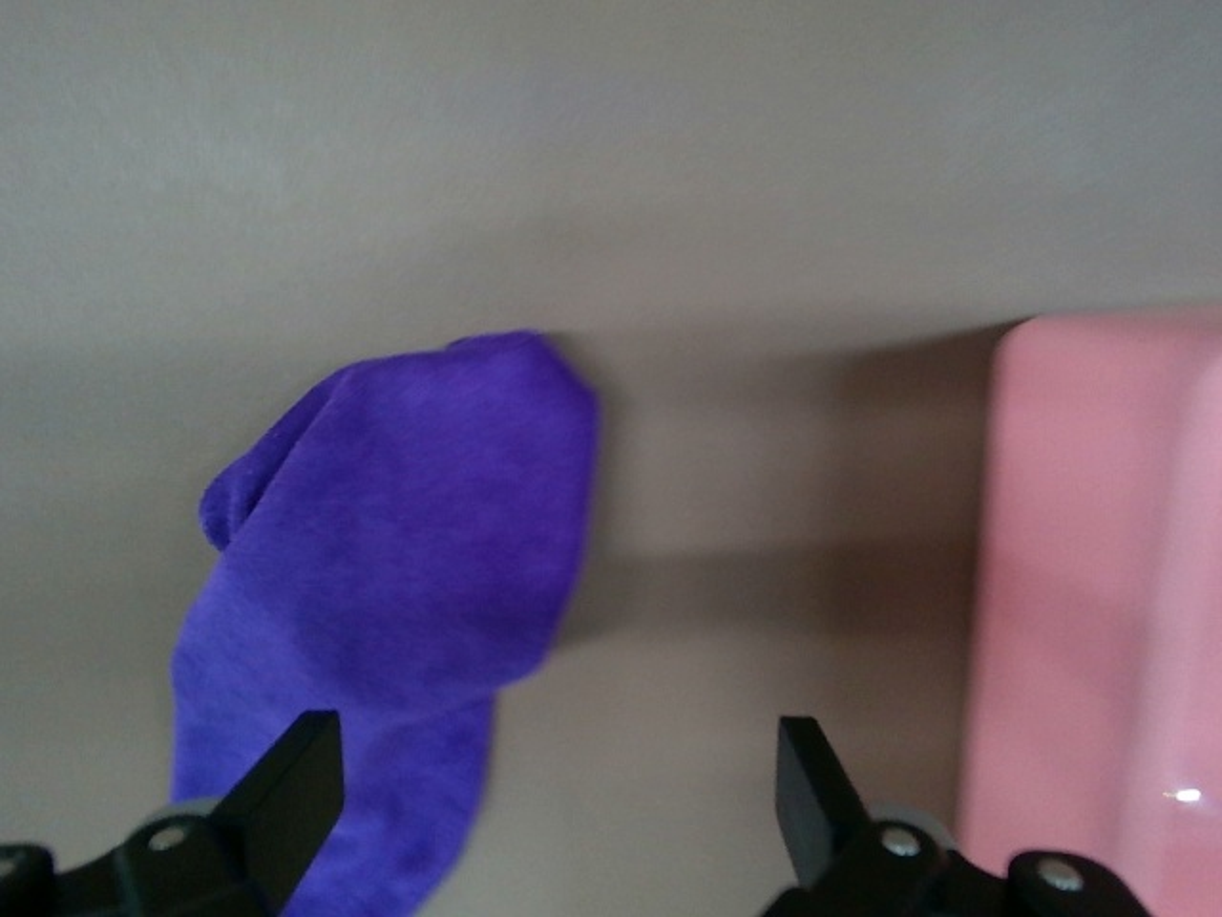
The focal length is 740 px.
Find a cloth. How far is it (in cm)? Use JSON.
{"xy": [396, 533], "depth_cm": 22.7}
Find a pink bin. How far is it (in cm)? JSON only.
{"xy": [1093, 753], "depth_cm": 20.0}
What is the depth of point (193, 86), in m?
0.215
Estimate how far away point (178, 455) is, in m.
0.249
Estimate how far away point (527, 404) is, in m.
0.222
